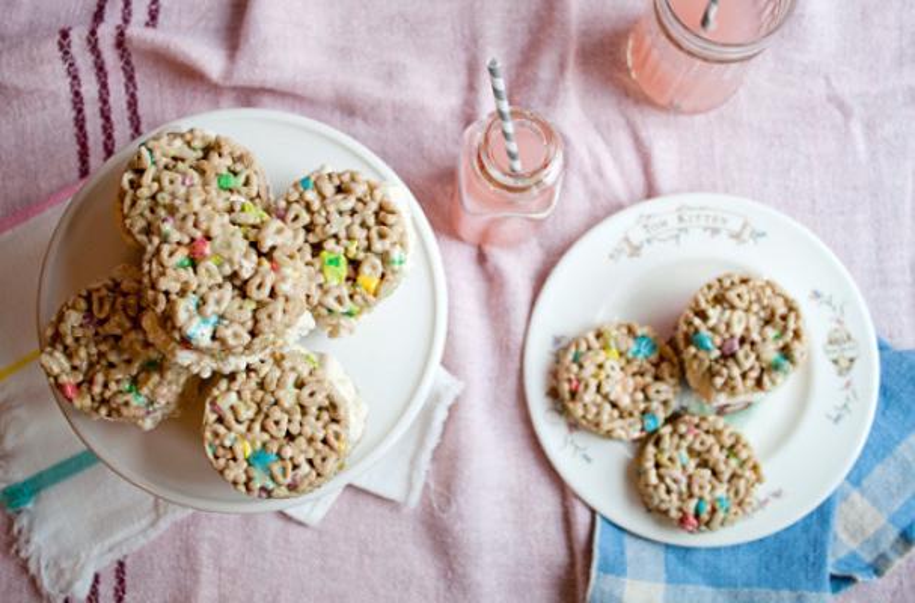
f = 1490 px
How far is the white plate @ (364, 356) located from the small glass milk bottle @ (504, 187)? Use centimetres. 15
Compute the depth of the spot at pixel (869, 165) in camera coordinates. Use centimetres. 102
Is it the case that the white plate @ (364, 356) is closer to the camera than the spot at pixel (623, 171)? yes
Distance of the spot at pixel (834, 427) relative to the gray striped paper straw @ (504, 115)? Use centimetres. 30
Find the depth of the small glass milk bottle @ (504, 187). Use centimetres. 93
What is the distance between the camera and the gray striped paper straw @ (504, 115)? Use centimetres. 89
